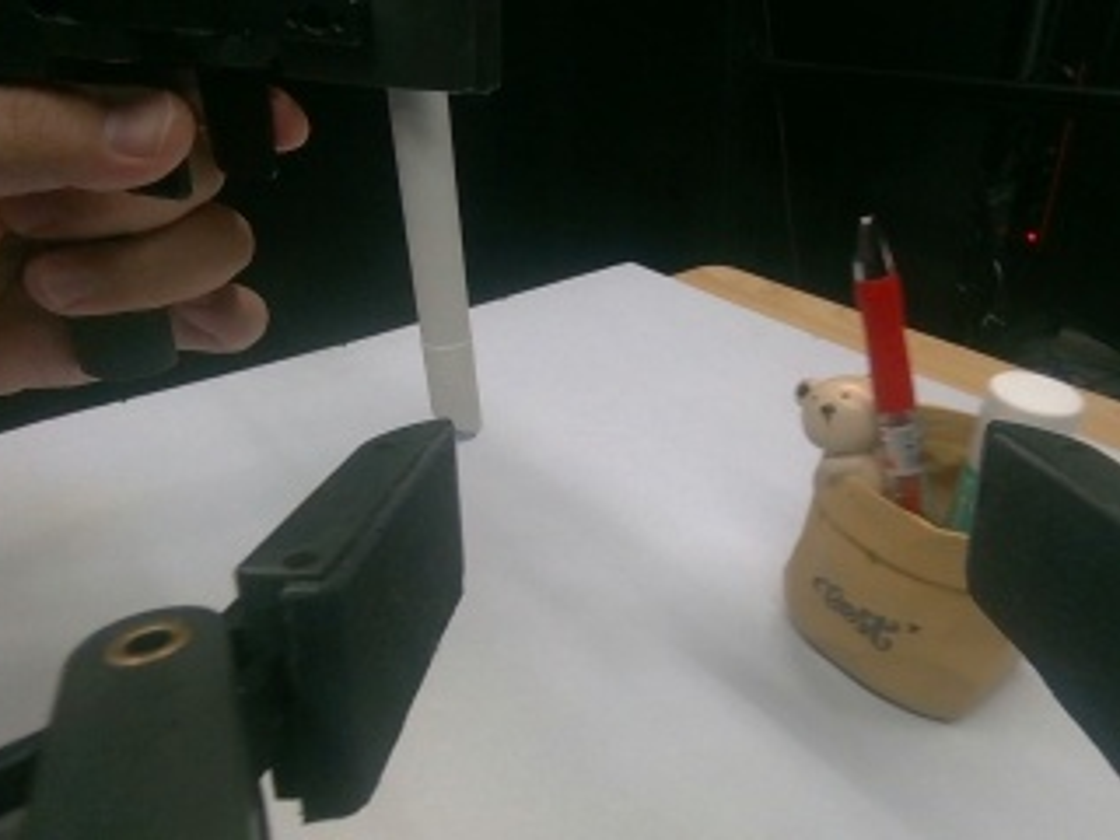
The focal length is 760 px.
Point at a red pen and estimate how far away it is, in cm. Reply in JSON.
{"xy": [876, 281], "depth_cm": 20.2}
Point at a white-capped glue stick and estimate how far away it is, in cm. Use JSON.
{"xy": [1034, 400], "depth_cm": 21.4}
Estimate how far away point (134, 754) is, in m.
0.05
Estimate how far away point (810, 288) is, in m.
1.53
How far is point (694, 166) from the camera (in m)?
1.47
